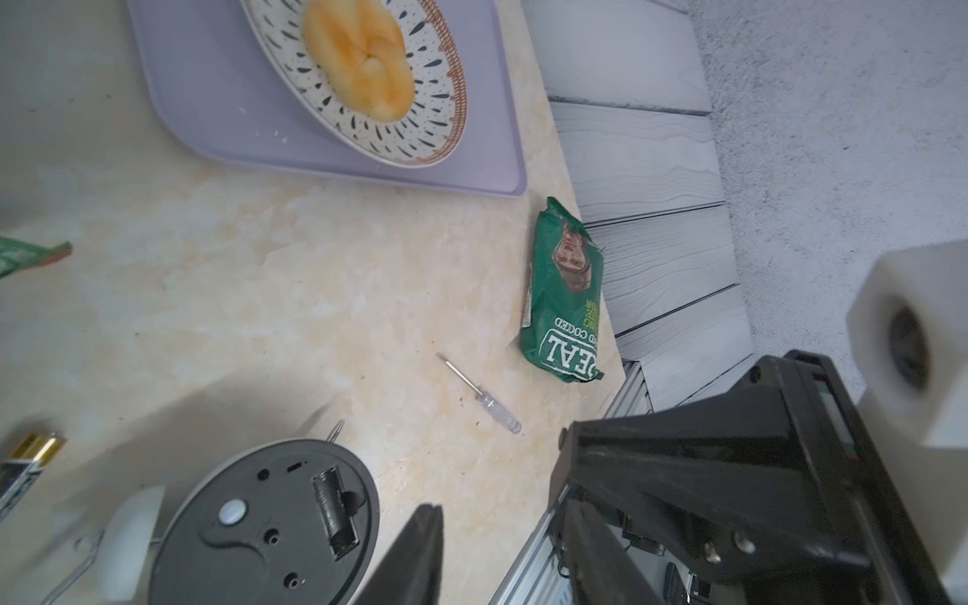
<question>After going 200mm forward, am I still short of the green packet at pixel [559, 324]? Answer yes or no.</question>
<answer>Yes.</answer>
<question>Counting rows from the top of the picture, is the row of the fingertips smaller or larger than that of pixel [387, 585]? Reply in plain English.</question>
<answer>The row number is smaller for the fingertips.</answer>
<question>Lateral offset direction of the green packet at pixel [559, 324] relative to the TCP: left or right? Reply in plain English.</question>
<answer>Relative to the gripper, the green packet at pixel [559, 324] is on the right.</answer>
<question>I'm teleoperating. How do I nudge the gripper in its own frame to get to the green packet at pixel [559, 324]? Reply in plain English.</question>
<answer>In the end effector's frame, the offset from the fingertips to the green packet at pixel [559, 324] is 89mm to the right, 126mm down and 345mm forward.</answer>
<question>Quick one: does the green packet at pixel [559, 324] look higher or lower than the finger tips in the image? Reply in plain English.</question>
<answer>In the image, the green packet at pixel [559, 324] appears higher than the finger tips.</answer>
